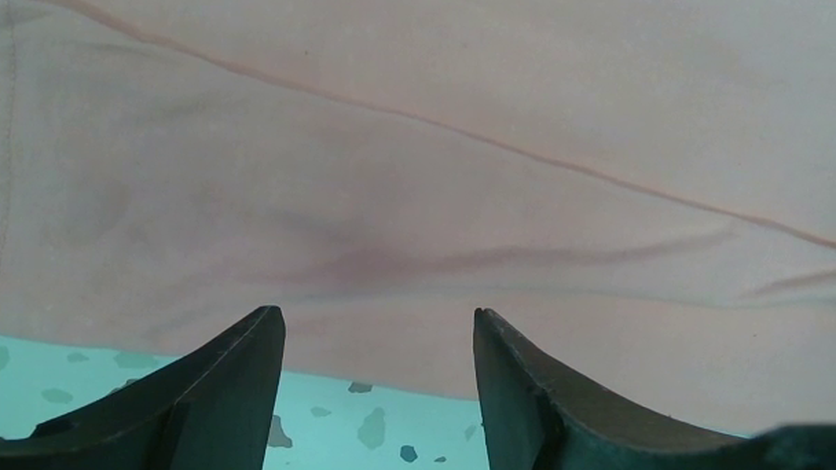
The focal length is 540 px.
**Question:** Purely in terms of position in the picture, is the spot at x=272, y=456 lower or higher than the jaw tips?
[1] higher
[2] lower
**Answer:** 2

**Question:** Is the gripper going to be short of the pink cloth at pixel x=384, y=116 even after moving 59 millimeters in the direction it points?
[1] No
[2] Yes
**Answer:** 2

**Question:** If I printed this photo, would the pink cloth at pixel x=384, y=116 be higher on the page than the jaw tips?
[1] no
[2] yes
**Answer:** 2

